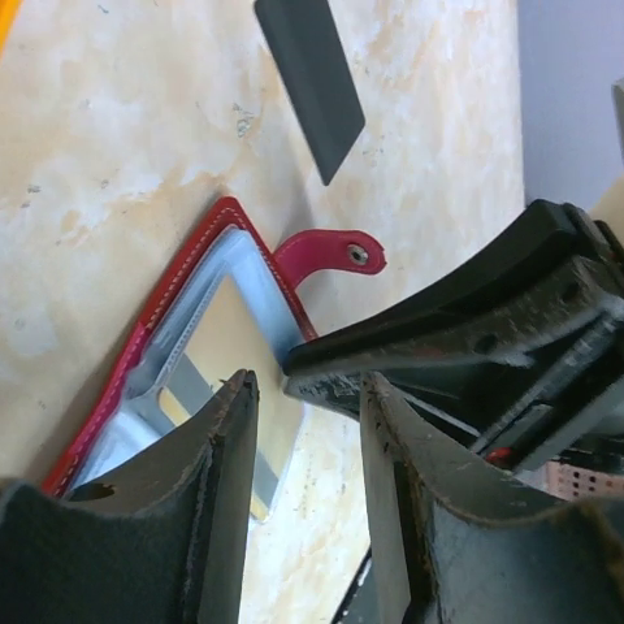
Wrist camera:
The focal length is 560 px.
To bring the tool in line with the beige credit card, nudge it left.
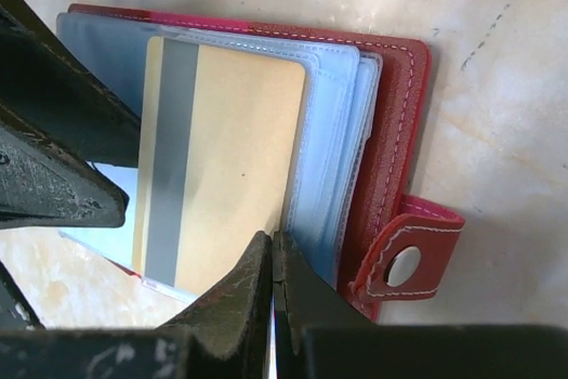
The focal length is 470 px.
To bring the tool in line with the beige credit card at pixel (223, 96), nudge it left.
